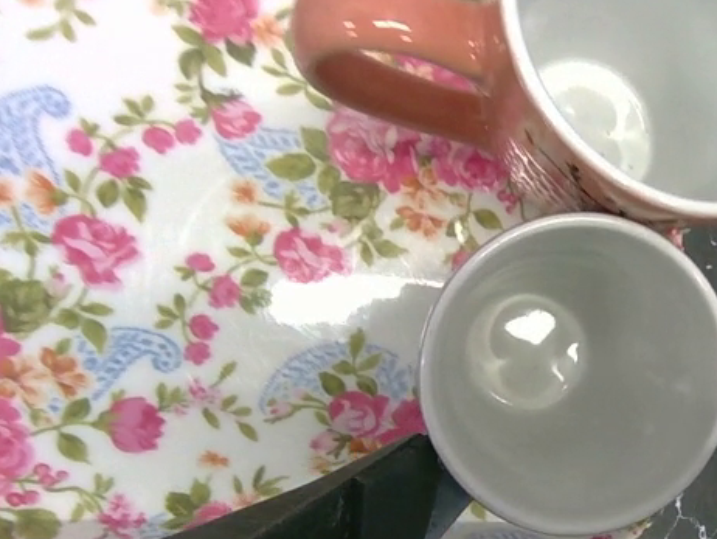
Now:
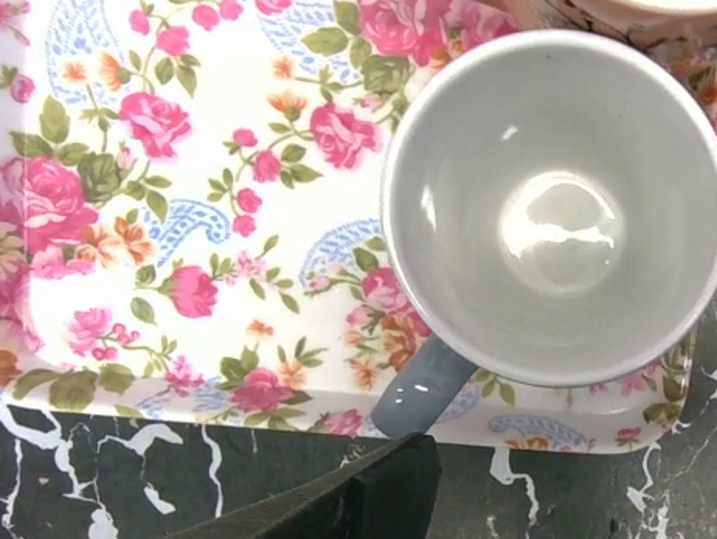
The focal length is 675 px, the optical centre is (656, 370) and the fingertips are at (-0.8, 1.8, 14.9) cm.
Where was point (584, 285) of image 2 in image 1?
[551, 400]
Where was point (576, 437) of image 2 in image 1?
out of view
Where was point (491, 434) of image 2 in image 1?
out of view
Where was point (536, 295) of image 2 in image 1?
[508, 411]
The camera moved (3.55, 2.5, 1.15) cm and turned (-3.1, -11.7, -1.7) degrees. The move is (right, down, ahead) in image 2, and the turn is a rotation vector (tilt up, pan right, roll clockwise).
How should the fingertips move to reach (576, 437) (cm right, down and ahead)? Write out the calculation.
Match in image 1: out of view, so can't triangulate
Depth by eye ~ 21.5 cm
Right of the camera = (x - centre x) * depth / focal length = (576 - 656) * 21.5 / 675 = -2.5 cm
Down from the camera = (y - centre y) * depth / focal length = (437 - 370) * 21.5 / 675 = 2.1 cm
Offset = (right, down, depth) - fingertips = (-2.5, 2.1, 21.5) - (-0.8, 1.8, 14.9) = (-1.7, 0.3, 6.6) cm
Would closing now pinch that exact spot? no
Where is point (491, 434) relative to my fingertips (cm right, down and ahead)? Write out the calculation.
Match in image 1: out of view, so can't triangulate
Depth by eye ~ 21.0 cm
Right of the camera = (x - centre x) * depth / focal length = (491 - 656) * 21.0 / 675 = -5.1 cm
Down from the camera = (y - centre y) * depth / focal length = (434 - 370) * 21.0 / 675 = 2.0 cm
Offset = (right, down, depth) - fingertips = (-5.1, 2.0, 21.0) - (-0.8, 1.8, 14.9) = (-4.3, 0.2, 6.1) cm
Would closing now pinch that exact spot? no
